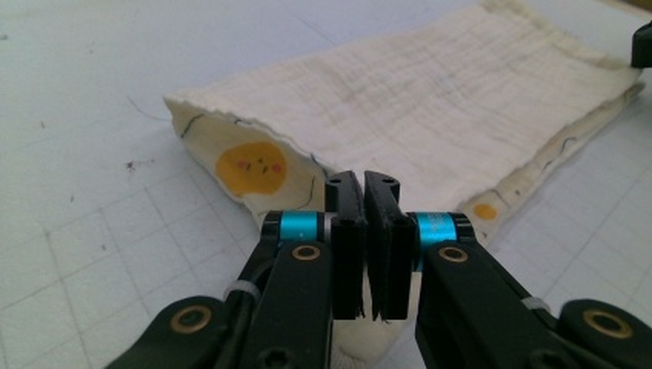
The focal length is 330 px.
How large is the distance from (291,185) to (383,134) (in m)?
0.076

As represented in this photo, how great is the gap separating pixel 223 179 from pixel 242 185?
1.1cm

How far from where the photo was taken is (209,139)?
15.6 cm

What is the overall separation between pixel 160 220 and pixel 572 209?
0.663 feet

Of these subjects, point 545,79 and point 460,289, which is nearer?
point 460,289

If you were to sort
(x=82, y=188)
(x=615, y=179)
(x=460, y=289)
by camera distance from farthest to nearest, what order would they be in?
(x=615, y=179), (x=82, y=188), (x=460, y=289)

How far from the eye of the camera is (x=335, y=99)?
8.07 inches

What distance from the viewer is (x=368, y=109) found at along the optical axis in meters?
0.206

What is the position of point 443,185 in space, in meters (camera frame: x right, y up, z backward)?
(0.060, 0.000, -0.172)

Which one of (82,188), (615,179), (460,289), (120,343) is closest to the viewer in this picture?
(460,289)

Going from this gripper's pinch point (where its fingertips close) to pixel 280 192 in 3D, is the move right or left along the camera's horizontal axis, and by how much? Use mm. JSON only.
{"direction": "left", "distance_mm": 29}

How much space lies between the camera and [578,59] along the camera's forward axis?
0.922ft

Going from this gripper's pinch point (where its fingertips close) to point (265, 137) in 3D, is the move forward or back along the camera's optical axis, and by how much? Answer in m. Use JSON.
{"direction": "forward", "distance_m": 0.027}

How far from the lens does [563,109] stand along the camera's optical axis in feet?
0.752

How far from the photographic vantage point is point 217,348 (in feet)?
0.172

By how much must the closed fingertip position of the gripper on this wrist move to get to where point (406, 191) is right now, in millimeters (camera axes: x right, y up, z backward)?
(31, 4, -54)

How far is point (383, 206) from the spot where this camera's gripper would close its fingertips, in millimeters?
29

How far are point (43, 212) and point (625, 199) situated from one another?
0.287 metres

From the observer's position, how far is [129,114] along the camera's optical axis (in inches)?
7.26

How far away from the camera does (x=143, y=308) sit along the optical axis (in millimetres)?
121

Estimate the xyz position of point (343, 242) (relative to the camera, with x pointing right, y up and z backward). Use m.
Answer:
(0.004, -0.014, -0.079)

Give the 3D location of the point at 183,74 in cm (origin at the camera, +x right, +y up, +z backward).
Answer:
(-9.1, 7.0, -21.2)

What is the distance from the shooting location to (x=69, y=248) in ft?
0.435

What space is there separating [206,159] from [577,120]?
236mm

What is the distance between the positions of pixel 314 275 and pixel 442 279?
0.025 m

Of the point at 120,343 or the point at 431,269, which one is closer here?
the point at 431,269

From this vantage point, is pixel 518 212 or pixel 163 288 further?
pixel 518 212
